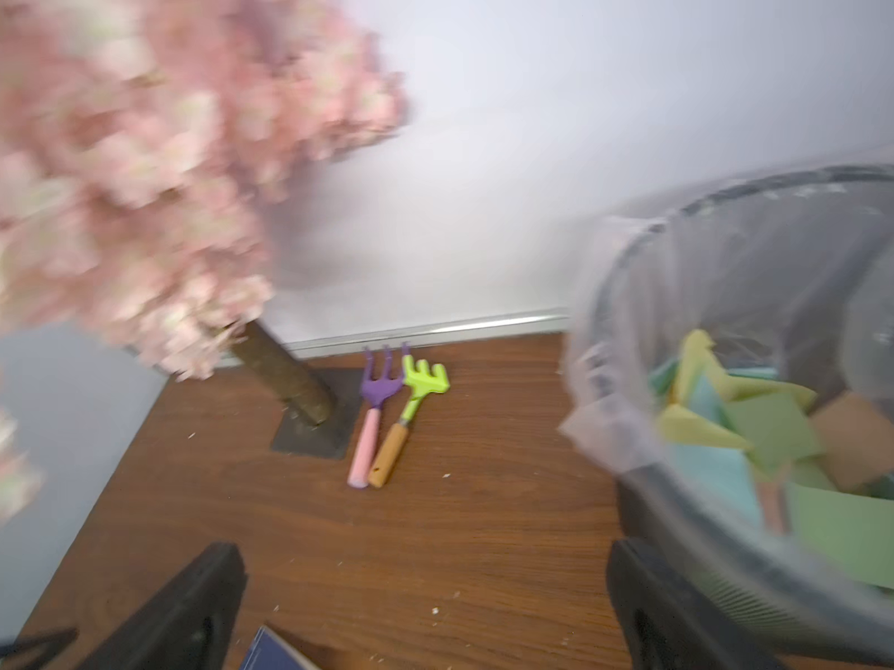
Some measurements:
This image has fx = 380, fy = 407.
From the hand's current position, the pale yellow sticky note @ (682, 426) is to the right.
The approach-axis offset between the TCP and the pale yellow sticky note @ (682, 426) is 170 millimetres.
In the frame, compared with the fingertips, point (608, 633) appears lower.
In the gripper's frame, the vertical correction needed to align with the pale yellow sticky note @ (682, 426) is 99 millimetres down.
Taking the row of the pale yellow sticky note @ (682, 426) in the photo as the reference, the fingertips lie below it.
